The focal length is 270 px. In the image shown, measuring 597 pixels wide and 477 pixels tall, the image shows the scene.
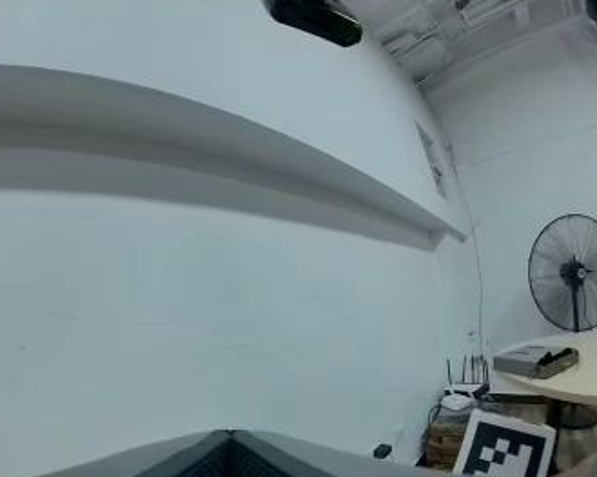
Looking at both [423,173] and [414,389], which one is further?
[423,173]

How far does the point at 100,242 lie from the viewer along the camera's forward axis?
46.6cm

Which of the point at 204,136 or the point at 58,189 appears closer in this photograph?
the point at 58,189

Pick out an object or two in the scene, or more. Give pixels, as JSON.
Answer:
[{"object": "fan", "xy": [576, 272]}]

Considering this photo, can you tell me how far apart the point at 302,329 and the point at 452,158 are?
263.3cm

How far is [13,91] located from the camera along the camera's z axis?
12.66 inches

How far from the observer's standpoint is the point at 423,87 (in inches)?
112.53

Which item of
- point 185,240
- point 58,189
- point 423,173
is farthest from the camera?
point 423,173

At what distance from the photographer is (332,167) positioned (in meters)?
0.955

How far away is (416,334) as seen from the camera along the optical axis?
1.500 meters

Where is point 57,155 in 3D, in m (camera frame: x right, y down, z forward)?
(-0.489, -0.208, 0.445)

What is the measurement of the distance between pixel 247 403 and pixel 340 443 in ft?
1.560

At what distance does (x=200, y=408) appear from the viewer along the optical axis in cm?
50.4

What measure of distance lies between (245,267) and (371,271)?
706 mm

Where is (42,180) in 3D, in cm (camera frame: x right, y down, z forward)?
(-49.7, -14.9, 41.0)

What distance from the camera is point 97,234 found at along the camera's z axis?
465 mm

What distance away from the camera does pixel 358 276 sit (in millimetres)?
1154

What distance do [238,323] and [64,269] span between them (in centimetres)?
42.4
